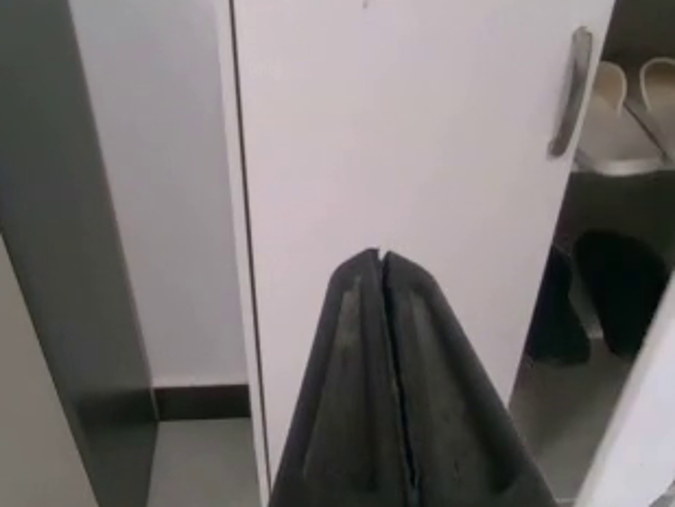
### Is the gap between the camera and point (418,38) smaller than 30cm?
nope

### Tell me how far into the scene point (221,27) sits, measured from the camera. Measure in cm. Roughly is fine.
44cm

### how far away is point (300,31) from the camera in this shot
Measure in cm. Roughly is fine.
45cm

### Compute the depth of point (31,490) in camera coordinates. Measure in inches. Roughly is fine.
28in

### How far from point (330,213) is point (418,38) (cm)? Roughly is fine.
14cm

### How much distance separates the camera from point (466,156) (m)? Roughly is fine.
0.51m

